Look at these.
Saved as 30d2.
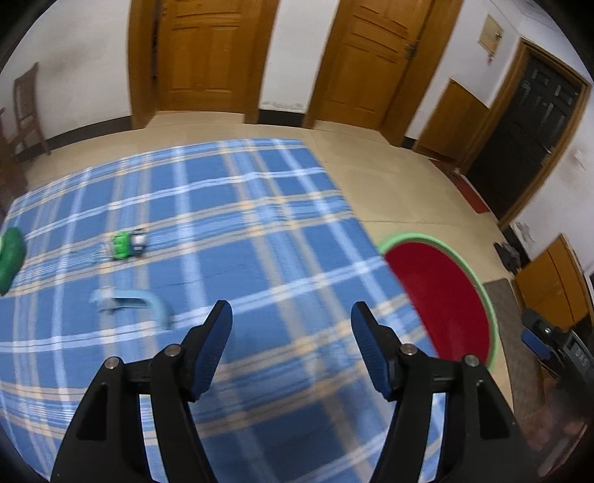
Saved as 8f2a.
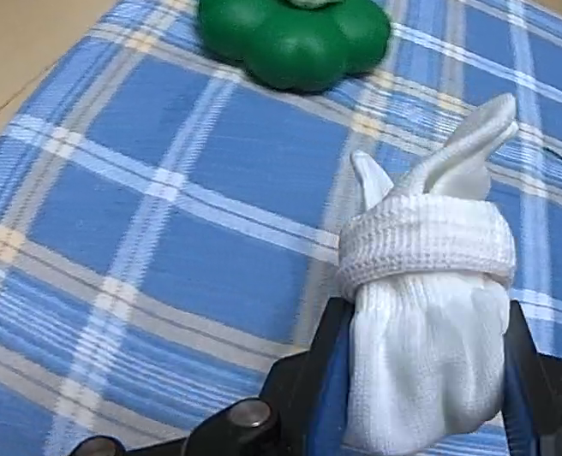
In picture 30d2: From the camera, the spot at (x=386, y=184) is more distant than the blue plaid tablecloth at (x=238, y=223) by 1164 millimeters.
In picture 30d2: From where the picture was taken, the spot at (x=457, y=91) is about 1323 millimeters away.
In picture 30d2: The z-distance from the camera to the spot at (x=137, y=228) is 190 millimeters.
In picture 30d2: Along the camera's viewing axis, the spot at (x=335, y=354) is 162 millimeters out.
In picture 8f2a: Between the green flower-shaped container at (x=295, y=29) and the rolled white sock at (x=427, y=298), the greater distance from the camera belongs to the green flower-shaped container.
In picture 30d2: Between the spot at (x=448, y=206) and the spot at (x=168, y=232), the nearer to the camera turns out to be the spot at (x=168, y=232).
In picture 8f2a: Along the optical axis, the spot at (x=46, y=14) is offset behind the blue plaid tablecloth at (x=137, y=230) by 853 millimeters.
